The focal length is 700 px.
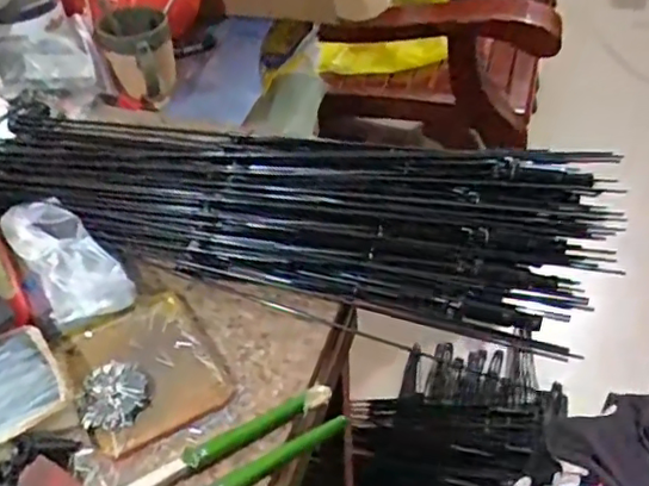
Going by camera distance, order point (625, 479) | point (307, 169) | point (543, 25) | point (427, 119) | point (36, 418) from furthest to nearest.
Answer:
point (427, 119) → point (543, 25) → point (307, 169) → point (36, 418) → point (625, 479)

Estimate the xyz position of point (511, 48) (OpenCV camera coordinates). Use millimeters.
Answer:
(358, -374, 1350)

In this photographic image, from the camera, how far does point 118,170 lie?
24.47 inches

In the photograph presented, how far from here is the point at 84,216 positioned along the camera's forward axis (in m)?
0.59

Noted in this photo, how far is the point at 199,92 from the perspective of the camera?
98.9 cm

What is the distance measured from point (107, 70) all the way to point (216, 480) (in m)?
0.58

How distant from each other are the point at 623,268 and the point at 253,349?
0.945 ft

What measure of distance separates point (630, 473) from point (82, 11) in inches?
32.27

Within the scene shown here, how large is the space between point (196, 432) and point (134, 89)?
518mm

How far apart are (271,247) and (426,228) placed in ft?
0.42

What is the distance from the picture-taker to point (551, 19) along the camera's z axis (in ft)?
4.24

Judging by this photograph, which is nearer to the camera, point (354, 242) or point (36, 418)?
point (36, 418)

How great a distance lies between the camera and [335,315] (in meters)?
0.56

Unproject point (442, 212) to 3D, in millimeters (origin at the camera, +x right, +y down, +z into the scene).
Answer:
(93, -24, 557)

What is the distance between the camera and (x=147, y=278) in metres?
0.59

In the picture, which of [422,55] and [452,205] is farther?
[422,55]

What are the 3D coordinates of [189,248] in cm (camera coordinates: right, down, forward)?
(-11.4, 0.5, 58.9)

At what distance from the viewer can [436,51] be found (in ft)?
5.46

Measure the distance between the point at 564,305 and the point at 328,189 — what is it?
0.682ft

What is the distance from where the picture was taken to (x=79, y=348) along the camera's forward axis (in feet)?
1.75

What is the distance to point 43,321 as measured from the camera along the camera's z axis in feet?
1.75

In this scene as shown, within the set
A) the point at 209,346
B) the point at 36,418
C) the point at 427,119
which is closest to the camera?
the point at 36,418

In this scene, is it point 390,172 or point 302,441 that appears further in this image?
point 390,172
